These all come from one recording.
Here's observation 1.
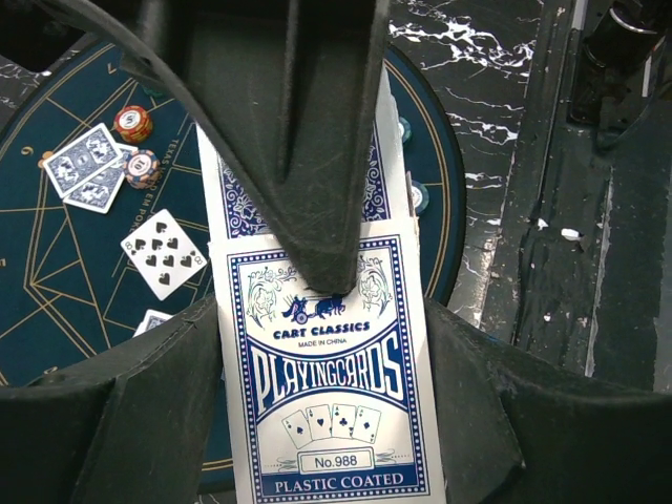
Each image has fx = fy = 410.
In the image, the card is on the left.
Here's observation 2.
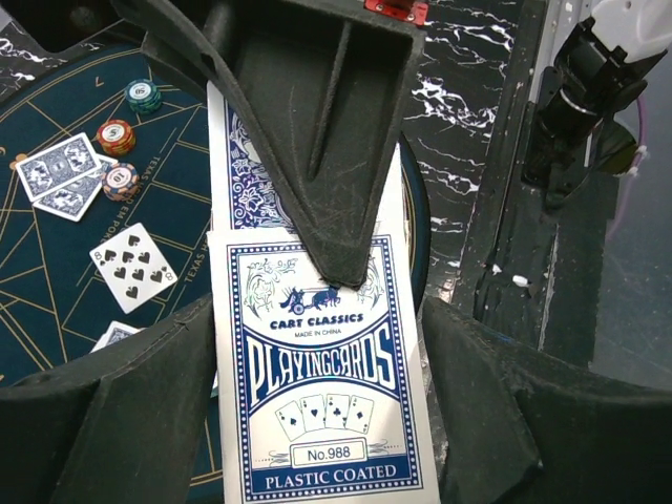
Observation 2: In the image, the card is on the left.
